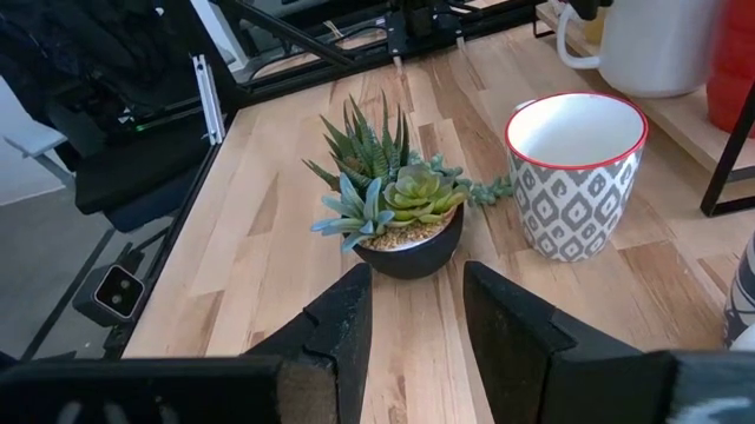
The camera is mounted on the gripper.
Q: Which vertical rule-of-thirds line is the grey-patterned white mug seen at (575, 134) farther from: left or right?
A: left
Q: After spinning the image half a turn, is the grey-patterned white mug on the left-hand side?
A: yes
